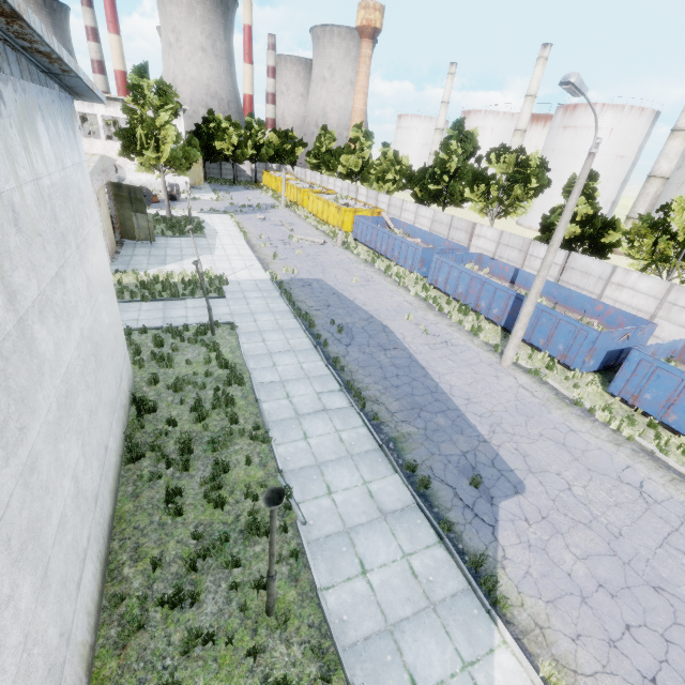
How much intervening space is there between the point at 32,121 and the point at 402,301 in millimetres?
18039

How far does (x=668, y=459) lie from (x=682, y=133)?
47131mm

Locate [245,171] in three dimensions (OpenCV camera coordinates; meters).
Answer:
(-19.41, -34.21, 68.62)

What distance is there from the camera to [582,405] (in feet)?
44.6

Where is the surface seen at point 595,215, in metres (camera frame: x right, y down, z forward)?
(17.78, -8.91, 24.06)

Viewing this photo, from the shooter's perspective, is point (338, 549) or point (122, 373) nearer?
point (338, 549)

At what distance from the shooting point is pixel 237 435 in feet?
33.2

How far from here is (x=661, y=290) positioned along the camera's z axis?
59.0 feet

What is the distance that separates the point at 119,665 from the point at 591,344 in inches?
701

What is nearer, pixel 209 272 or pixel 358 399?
pixel 358 399

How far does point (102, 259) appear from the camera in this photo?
354 inches

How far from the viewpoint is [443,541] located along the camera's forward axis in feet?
26.1

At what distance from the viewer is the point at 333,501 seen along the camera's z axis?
338 inches

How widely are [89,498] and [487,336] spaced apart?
16.8 m

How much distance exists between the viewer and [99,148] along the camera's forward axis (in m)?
41.0

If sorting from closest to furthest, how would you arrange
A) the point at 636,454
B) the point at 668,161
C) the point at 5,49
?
the point at 5,49
the point at 636,454
the point at 668,161

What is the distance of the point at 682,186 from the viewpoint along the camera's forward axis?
6894 cm

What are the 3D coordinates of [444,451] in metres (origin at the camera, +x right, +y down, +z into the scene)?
(3.15, 3.34, 10.54)

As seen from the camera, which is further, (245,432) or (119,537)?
(245,432)

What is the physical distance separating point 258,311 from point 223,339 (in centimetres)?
324

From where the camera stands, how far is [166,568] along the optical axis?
6836mm

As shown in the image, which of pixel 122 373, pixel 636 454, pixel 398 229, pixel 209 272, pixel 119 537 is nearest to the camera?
pixel 119 537

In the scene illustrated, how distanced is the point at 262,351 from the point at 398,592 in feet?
32.1
